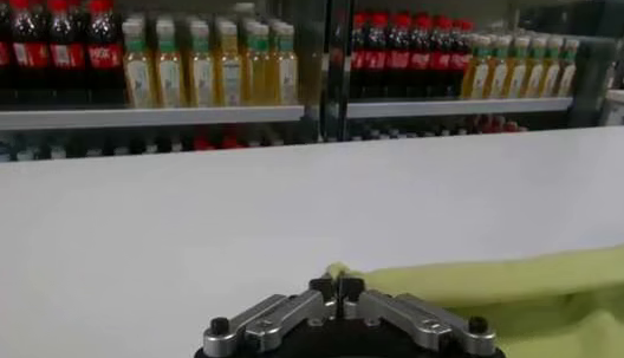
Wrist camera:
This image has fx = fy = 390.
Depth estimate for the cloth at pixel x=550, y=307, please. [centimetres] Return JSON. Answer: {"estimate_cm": 26.4}
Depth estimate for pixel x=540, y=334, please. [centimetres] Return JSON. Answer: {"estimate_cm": 24.8}
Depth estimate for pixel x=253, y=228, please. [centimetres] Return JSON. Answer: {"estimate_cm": 35.3}
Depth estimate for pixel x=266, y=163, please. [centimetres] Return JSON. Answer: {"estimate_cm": 48.2}
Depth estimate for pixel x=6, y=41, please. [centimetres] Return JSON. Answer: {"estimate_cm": 82.3}
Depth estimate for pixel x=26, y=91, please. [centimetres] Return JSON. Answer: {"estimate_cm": 87.0}
